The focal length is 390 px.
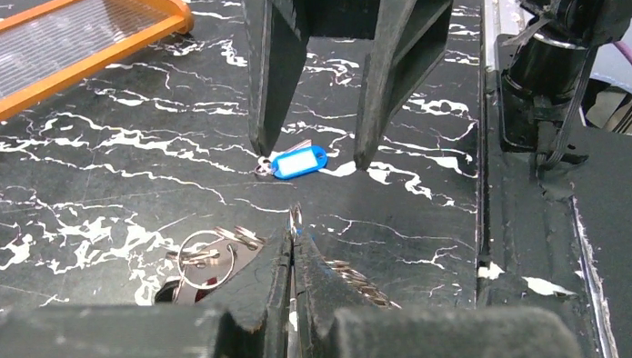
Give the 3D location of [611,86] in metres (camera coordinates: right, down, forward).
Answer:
(0.307, -0.096, 0.421)

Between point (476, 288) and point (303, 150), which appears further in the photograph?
point (303, 150)

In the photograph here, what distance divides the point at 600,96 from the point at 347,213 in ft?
1.037

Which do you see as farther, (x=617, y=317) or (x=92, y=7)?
(x=92, y=7)

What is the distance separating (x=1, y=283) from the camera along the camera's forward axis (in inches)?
10.06

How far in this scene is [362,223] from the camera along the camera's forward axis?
29.5cm

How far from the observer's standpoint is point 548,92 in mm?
377

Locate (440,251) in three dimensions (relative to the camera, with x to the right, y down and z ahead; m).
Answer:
(0.088, 0.051, 0.280)

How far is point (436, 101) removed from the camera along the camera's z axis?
0.397m

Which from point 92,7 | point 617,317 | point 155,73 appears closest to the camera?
point 617,317

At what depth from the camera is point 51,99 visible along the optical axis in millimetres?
396

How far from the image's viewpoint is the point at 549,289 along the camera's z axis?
0.866 feet

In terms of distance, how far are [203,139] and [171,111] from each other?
0.189ft

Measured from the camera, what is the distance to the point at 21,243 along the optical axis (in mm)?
278

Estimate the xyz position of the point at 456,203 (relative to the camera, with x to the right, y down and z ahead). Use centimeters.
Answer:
(10.8, 2.0, 30.9)

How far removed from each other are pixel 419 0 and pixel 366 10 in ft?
0.103

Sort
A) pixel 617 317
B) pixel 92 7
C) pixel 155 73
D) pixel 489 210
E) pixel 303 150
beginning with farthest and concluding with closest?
pixel 92 7, pixel 155 73, pixel 303 150, pixel 489 210, pixel 617 317

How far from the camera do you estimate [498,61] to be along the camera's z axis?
0.433 meters

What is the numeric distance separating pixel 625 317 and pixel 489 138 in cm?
17.2

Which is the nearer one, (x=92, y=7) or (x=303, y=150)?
(x=303, y=150)

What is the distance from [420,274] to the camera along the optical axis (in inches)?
10.51

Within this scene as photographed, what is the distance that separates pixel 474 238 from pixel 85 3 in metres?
0.553

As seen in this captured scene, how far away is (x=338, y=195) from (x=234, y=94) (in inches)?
6.67
